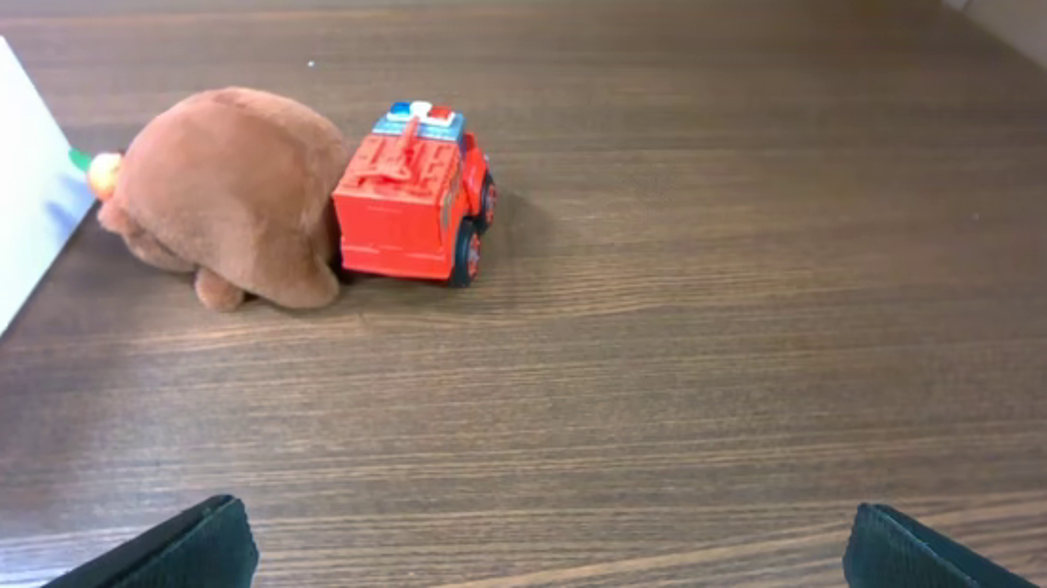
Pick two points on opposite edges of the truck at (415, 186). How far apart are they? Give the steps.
Real size ~ 8.7 cm
Endpoints: (403, 278), (428, 101)
Apparent size = sqrt((428 - 403)**2 + (278 - 101)**2) = 179 px
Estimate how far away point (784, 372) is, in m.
0.29
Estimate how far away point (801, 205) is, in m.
0.38
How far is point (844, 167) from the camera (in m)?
0.41
